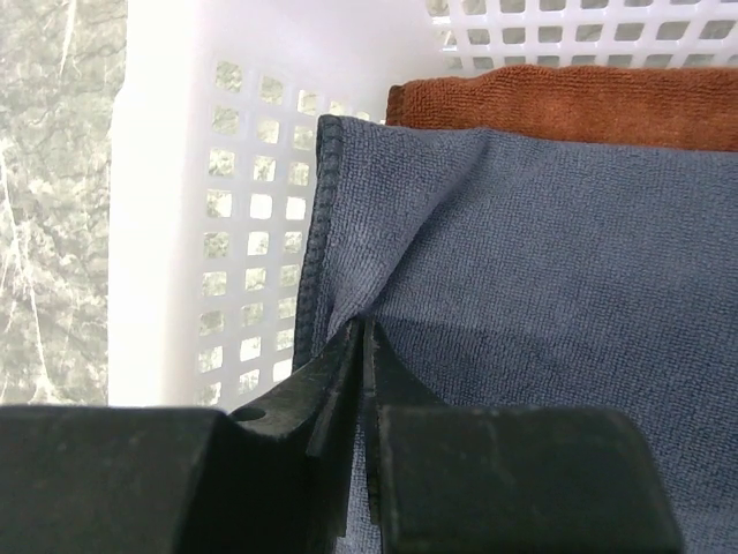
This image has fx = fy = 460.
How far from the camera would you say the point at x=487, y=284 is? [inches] Its depth is about 5.5 inches.
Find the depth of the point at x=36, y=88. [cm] It's 25.6 centimeters away.
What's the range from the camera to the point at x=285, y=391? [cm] The camera is 8.7 centimeters from the point at x=285, y=391.
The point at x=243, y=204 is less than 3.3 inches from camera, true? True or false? false
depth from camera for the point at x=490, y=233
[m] Estimated at 0.138 meters.
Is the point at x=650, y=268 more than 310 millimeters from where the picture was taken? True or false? false
